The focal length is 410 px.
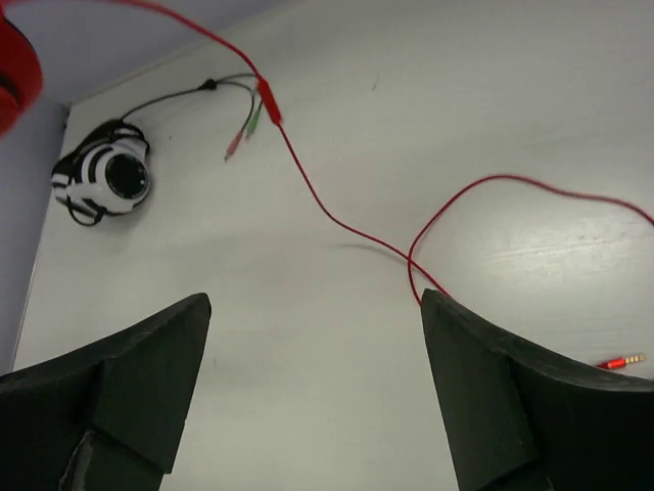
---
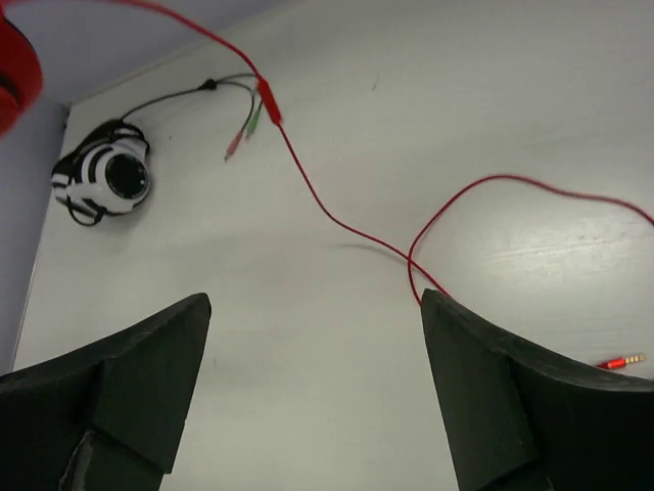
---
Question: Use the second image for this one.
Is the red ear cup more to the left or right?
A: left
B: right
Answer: A

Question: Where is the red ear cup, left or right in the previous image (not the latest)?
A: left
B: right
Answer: A

